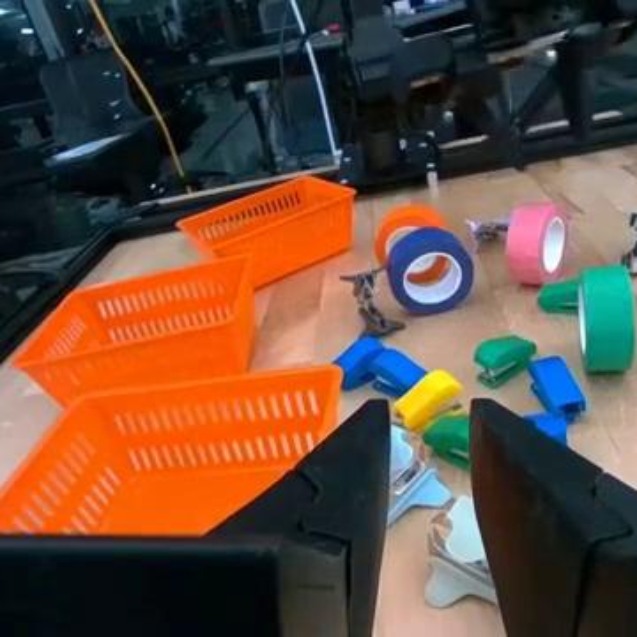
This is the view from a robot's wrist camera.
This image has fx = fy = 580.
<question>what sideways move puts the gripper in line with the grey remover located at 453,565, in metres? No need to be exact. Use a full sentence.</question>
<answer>Measured sideways from the fingers, the position of the grey remover located at 453,565 is 0.02m right.</answer>
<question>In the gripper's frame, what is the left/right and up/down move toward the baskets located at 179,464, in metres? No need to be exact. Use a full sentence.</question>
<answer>To line the gripper up with the baskets located at 179,464 in its own frame, it should move 0.12m left and 0.13m down.</answer>
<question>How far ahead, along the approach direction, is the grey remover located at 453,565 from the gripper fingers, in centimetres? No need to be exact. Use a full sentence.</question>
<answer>Moving straight along its axis, the tool tip reaches the level of the grey remover located at 453,565 after 9cm.</answer>
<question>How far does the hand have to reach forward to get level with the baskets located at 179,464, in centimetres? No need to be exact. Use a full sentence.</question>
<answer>The gripper's remaining advance to be level with the baskets located at 179,464 is 18cm.</answer>
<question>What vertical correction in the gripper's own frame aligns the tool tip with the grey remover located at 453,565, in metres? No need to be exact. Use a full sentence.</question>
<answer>For the arm to point straight at the grey remover located at 453,565, its up/down shift in the tool frame is 0.12m down.</answer>
